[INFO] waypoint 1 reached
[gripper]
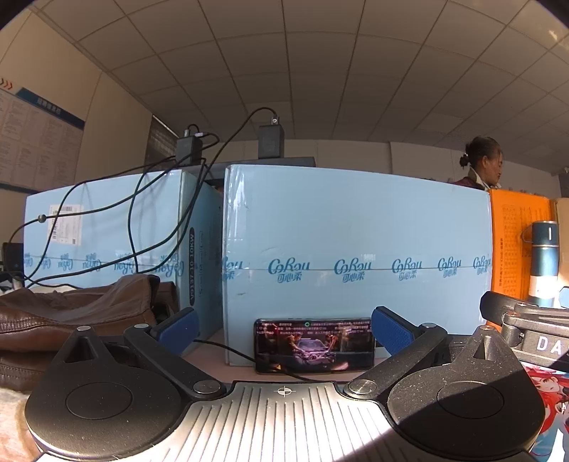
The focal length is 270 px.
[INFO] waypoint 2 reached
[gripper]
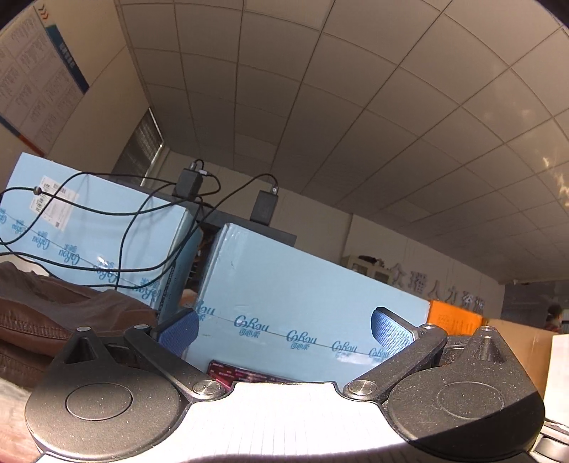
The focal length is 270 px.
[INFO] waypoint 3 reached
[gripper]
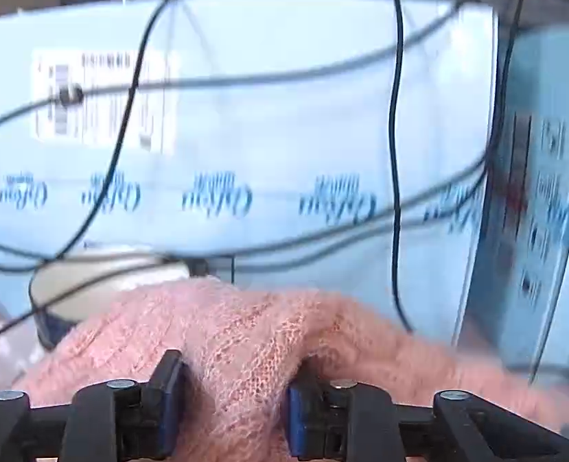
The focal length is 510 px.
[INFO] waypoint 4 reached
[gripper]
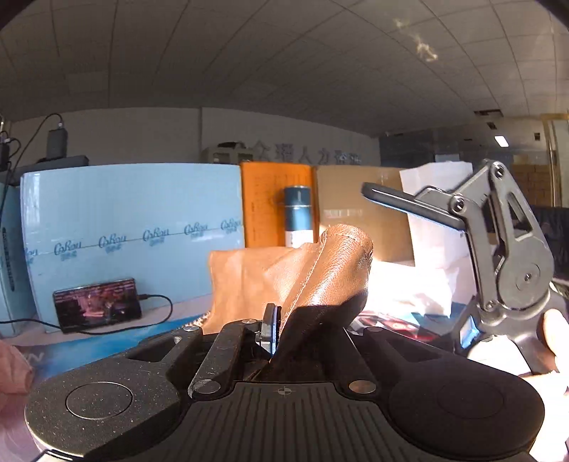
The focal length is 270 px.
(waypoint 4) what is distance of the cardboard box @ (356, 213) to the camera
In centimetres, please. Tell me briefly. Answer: That's 69.5 cm.
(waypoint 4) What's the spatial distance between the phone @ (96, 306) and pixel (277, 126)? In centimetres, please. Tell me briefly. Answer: That's roughly 474.2 cm.
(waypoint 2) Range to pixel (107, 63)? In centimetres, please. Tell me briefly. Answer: 163.6 cm or so.
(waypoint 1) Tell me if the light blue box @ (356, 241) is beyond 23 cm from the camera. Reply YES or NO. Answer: YES
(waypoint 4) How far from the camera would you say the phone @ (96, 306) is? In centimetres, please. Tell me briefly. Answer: About 35.7 cm.
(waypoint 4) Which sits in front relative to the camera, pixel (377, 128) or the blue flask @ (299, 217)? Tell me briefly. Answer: Pretty sure it's the blue flask @ (299, 217).
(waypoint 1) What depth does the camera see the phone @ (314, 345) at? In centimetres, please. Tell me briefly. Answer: Approximately 32.2 cm.
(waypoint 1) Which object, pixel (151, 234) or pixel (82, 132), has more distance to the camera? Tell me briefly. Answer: I'd go with pixel (82, 132).
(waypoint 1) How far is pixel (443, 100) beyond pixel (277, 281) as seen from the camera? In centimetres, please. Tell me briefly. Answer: Something like 205.2 cm.
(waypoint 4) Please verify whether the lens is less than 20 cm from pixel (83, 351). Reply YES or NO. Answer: NO
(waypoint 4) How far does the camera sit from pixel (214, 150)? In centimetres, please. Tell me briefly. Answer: Approximately 384.7 cm.
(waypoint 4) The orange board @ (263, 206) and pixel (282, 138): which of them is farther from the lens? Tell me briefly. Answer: Pixel (282, 138) is further.
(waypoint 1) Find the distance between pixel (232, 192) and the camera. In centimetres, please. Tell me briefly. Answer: Around 33.5 cm.
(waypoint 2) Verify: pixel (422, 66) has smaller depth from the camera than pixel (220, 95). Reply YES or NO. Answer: YES
